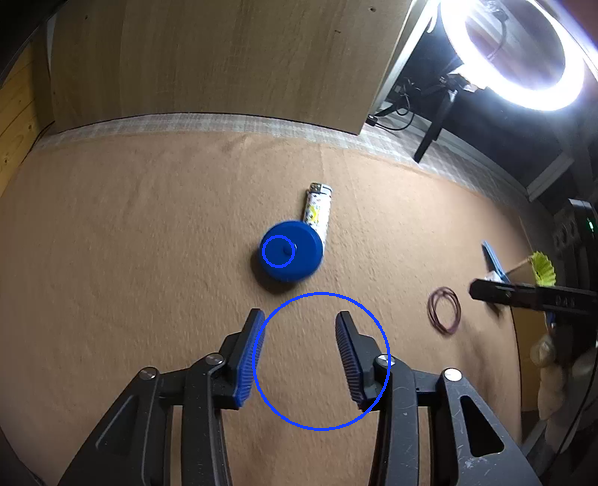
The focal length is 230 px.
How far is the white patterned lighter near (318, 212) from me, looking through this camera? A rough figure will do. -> 21cm
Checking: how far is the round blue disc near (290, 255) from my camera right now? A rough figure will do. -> 17cm
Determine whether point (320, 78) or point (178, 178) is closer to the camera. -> Point (178, 178)
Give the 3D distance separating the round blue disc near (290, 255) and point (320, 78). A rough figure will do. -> 25cm
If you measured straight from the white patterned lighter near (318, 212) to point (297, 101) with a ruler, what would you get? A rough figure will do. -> 18cm
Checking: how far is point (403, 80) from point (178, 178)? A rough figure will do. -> 41cm
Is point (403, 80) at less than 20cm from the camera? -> No
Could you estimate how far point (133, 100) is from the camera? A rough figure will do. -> 21cm
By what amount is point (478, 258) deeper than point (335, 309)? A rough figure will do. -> 9cm
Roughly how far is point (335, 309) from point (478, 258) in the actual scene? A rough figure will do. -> 26cm
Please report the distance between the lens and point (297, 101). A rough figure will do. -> 27cm
